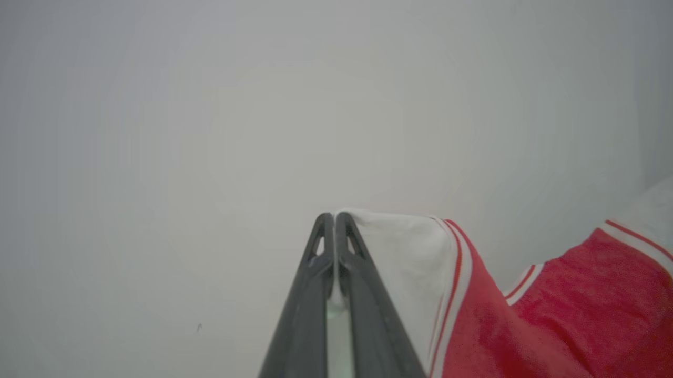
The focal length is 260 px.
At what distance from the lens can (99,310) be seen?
264 mm

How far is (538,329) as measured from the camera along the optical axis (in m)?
0.23

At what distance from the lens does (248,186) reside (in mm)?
346

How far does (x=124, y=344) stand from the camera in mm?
265

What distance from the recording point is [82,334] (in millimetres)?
259

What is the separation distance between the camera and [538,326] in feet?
0.77

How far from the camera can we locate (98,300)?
0.27m
